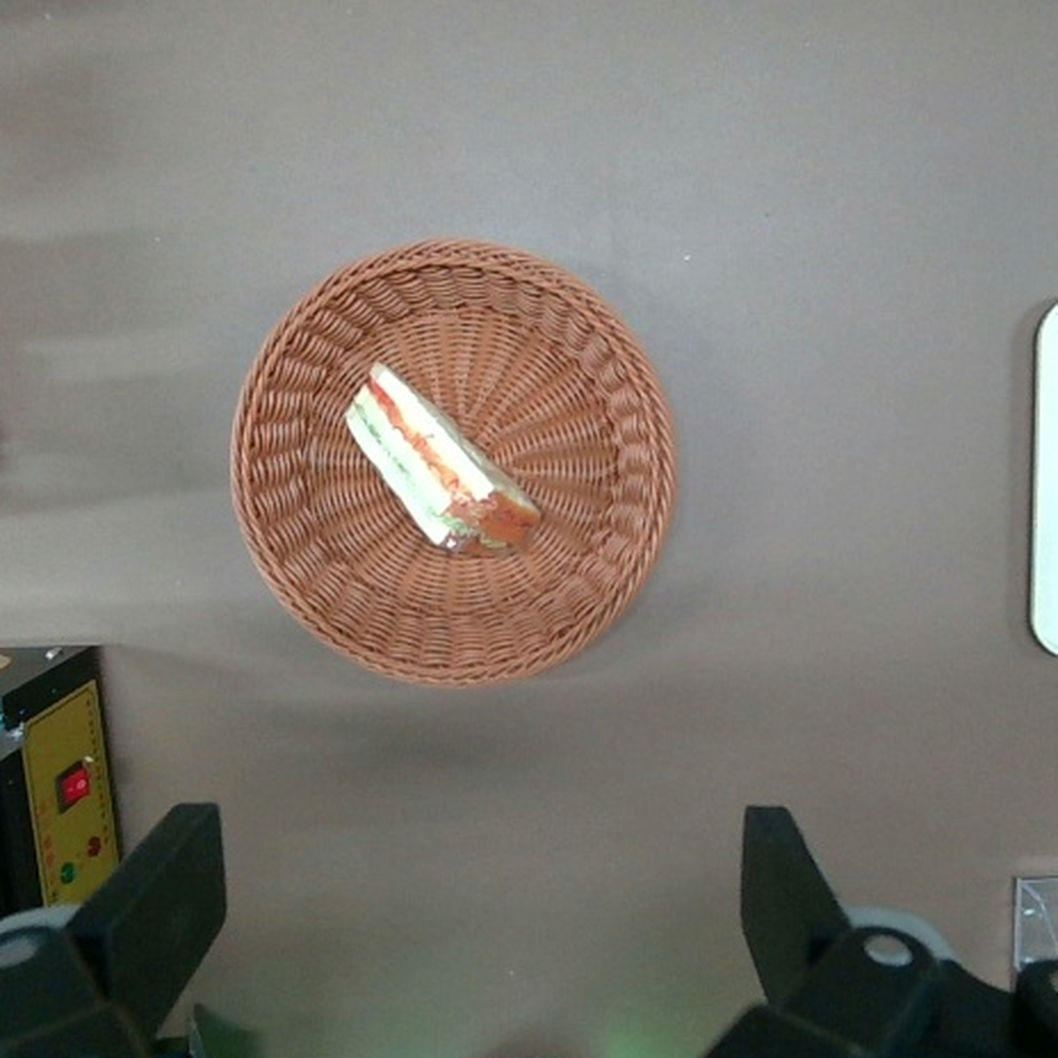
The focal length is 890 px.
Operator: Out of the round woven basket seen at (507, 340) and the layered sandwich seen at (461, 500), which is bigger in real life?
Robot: the round woven basket
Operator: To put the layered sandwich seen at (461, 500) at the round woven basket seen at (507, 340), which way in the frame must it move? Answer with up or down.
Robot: up
